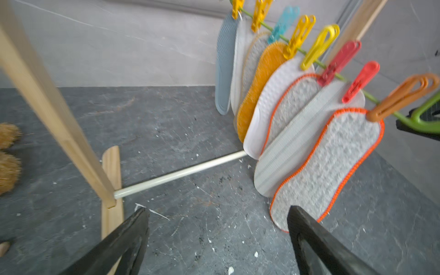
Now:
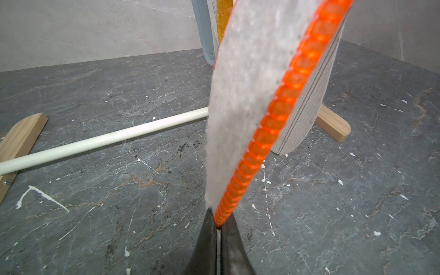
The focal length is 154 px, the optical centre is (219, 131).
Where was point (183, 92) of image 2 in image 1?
[211, 132]
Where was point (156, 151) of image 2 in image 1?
[206, 181]
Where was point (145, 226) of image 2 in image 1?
[214, 227]
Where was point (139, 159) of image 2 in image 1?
[197, 186]
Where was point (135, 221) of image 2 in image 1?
[208, 225]
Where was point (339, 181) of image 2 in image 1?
hidden
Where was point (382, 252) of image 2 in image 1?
hidden
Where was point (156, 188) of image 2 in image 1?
[214, 206]
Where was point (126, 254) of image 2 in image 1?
[210, 241]
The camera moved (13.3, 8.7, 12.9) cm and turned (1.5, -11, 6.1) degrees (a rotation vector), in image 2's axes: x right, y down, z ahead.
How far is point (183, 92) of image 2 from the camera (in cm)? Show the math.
Same point in image 1: (211, 132)
Lens distortion: small
With the camera's turn undone = (211, 132) rotated by (-1.5, 11, -6.1) degrees = (241, 135)
Parallax in x = 241 − 183 = 58 px
Pixels from centre = 241 − 219 = 22 px
Depth = (focal length × move right − pixels from centre × move ahead) / parallax = (154 × 13.3 − 22 × 12.9) / 58 = (2048.2 − 283.8) / 58 = 1764.4 / 58 = 30.4 cm
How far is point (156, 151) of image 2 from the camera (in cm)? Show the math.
Same point in image 1: (206, 181)
Lens distortion: small
With the camera's turn undone = (206, 181) rotated by (-1.5, 11, -6.1) degrees = (241, 185)
Parallax in x = 241 − 156 = 85 px
Pixels from centre = 241 − 219 = 22 px
Depth = (focal length × move right − pixels from centre × move ahead) / parallax = (154 × 13.3 − 22 × 12.9) / 85 = (2048.2 − 283.8) / 85 = 1764.4 / 85 = 20.8 cm
